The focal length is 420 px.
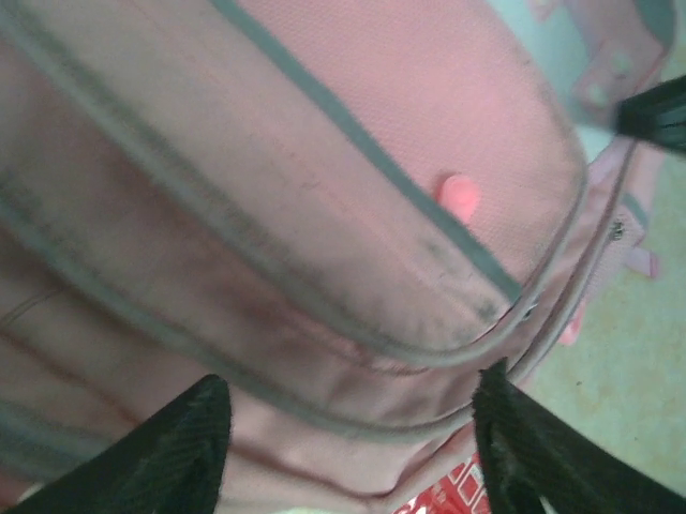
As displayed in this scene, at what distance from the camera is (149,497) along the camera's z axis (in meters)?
0.06

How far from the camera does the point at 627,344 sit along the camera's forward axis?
343 millimetres

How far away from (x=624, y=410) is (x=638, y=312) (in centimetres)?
8.6

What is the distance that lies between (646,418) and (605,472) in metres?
0.38

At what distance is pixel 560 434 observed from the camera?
0.210 feet

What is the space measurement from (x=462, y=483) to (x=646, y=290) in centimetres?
27.0

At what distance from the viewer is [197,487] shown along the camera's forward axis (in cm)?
8.0

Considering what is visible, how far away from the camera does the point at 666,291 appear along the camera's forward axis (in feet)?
1.28

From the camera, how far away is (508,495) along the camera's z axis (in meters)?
0.08

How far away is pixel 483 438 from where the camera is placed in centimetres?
8.5

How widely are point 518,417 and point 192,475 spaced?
5.9 centimetres

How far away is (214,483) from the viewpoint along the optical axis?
8.7cm

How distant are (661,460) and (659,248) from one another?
0.623ft

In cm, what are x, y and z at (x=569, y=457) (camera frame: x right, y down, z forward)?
(3.2, 2.8, 5.8)

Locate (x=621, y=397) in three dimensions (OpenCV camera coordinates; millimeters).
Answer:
(222, 111, 328)

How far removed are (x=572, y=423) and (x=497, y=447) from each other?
0.27 m

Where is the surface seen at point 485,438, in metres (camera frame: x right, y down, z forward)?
(0.029, 0.037, 0.084)

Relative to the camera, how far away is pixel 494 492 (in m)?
0.08
